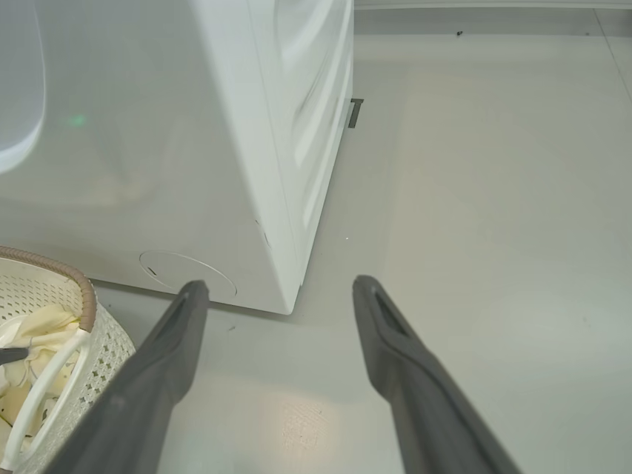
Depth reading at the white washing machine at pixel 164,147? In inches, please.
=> 8.6 inches
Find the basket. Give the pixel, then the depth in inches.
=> 104,346, 12.7 inches
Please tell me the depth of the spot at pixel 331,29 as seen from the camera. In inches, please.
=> 16.1 inches
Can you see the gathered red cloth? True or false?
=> False
